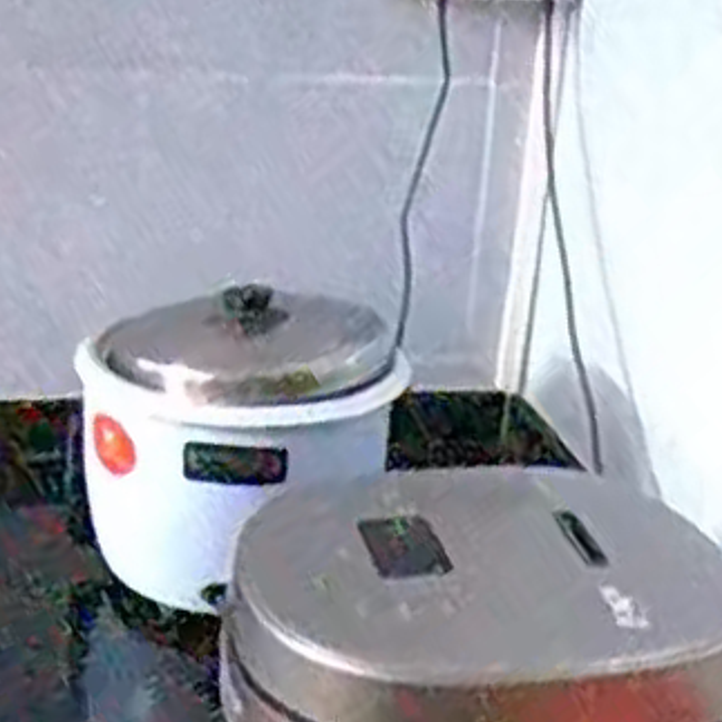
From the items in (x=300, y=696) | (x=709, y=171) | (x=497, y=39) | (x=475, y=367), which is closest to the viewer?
(x=300, y=696)

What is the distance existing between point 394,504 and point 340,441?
25.6cm

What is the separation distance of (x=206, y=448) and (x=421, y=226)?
427 mm

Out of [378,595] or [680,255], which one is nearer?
[378,595]

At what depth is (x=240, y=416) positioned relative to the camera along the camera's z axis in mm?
1173

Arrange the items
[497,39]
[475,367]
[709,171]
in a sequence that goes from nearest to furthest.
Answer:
1. [709,171]
2. [497,39]
3. [475,367]

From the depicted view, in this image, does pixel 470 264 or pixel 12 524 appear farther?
pixel 470 264

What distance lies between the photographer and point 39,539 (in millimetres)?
1257

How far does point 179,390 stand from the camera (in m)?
1.165

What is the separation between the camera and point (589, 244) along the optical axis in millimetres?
1403

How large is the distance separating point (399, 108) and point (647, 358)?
39.5 cm

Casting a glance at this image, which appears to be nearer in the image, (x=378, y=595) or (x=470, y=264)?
(x=378, y=595)

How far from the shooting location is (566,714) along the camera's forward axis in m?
0.799

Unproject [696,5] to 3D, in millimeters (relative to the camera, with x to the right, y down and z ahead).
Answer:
(293, -311, 1281)

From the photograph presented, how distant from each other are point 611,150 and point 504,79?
0.505 ft

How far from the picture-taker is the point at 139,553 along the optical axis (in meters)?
1.224

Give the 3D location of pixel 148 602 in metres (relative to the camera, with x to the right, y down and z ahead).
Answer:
(-0.184, 0.210, 1.239)

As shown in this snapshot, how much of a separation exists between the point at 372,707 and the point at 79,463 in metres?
0.525

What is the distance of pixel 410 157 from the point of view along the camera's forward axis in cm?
148.5

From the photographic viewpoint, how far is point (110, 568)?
4.070 ft

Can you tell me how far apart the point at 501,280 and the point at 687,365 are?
14.50 inches

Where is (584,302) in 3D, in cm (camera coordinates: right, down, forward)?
(20.8, -5.4, 135.1)

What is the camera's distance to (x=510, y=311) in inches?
62.68
